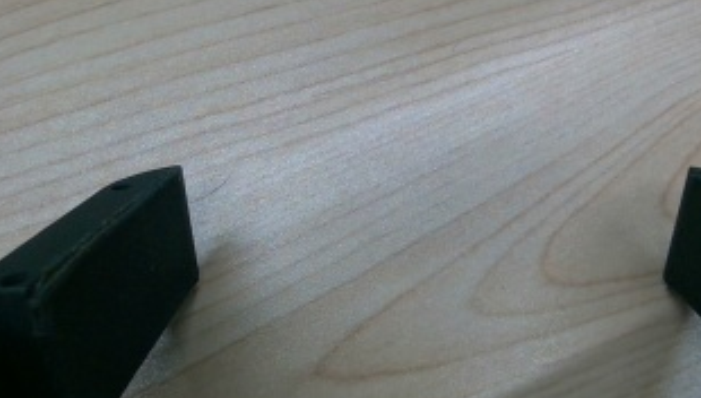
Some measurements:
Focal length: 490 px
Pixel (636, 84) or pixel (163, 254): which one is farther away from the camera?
pixel (636, 84)

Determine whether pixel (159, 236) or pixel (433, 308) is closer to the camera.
pixel (159, 236)

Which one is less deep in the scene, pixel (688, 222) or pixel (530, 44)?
pixel (688, 222)

